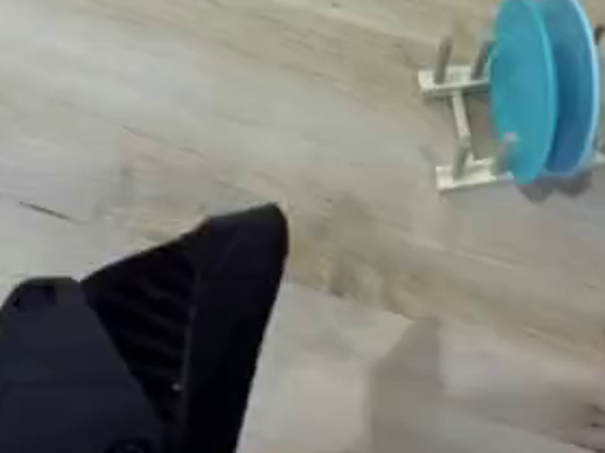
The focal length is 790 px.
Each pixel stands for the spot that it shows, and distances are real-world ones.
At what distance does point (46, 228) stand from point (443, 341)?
25.3cm

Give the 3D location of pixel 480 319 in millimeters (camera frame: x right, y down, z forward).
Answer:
(110, 59, 491)

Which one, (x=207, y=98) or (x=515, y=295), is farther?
(x=207, y=98)

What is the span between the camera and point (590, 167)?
1.646ft

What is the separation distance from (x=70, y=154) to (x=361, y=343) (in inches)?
8.65

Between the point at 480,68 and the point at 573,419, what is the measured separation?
0.232 meters

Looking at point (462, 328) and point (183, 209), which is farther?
point (183, 209)

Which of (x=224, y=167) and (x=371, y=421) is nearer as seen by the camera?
(x=371, y=421)

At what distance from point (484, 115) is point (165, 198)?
21.3 centimetres

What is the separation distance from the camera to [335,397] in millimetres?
488

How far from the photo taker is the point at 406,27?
1.785ft

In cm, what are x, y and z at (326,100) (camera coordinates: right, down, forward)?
(1.6, -8.4, 53.6)

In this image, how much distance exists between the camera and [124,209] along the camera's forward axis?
528 mm

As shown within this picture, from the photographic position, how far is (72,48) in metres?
0.558

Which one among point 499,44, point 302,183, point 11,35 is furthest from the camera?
point 11,35

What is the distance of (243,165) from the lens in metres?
0.529

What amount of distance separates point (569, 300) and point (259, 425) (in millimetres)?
203

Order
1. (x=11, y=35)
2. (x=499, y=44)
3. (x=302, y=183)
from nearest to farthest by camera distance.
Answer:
(x=499, y=44), (x=302, y=183), (x=11, y=35)

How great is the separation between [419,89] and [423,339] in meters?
0.168

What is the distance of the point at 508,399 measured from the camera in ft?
1.567

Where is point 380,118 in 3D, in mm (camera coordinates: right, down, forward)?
(52, -73, 530)

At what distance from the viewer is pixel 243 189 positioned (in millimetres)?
524

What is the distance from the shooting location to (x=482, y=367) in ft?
1.586
